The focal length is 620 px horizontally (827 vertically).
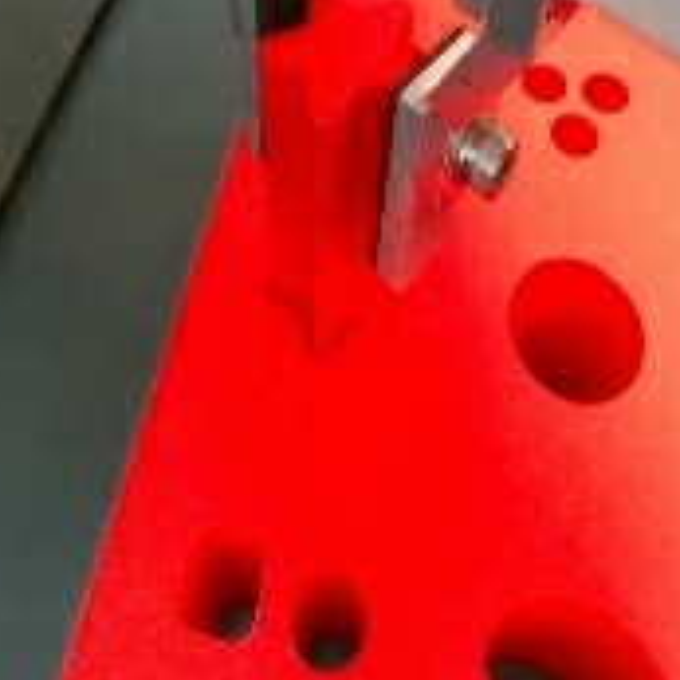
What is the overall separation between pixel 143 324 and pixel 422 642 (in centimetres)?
14.5

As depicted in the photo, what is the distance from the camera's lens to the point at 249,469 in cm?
15.6

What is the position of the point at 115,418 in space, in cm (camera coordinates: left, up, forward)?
(8.1, -2.1, 21.8)

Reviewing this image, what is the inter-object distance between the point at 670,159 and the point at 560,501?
0.323 ft

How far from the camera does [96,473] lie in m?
0.209

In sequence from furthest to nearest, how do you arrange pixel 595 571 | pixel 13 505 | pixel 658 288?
pixel 13 505 > pixel 658 288 > pixel 595 571

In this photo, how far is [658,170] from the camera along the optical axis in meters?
0.194

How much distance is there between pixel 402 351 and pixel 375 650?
5.9 centimetres

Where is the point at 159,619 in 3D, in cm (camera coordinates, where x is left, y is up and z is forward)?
(4.2, -4.8, 14.1)

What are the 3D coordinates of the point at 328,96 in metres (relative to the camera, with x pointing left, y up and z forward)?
(0.002, 0.035, 0.116)

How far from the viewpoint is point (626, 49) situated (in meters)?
0.218

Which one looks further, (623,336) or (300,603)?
(623,336)

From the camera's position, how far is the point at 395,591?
5.63 inches

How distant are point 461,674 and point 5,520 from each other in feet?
0.507

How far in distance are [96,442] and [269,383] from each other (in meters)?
0.085

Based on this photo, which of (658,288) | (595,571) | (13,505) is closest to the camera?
(595,571)

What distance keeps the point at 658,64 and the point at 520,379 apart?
0.111 meters

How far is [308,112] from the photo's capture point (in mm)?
117

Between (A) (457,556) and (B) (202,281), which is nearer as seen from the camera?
(A) (457,556)

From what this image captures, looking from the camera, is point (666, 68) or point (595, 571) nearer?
point (595, 571)

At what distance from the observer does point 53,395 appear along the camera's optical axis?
0.728ft

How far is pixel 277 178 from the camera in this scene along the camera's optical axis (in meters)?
0.135

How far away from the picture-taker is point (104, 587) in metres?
0.144
